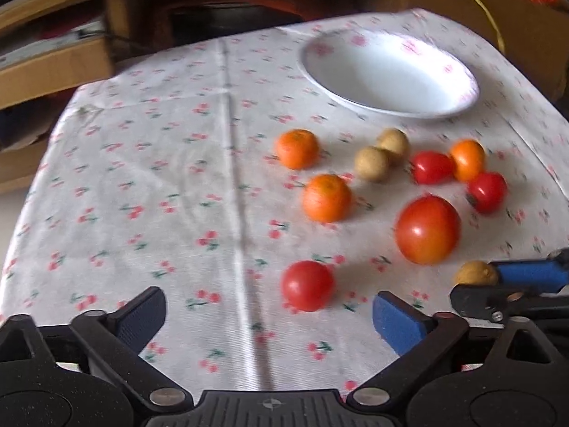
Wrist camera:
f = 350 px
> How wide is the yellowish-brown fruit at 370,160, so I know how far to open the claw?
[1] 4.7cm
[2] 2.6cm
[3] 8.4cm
2
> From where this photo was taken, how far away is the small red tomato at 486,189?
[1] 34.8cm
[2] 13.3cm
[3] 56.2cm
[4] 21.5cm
4
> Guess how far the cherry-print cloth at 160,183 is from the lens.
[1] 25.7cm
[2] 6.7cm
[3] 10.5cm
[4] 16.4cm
1
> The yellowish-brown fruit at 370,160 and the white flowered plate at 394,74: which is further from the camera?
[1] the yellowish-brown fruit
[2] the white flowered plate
2
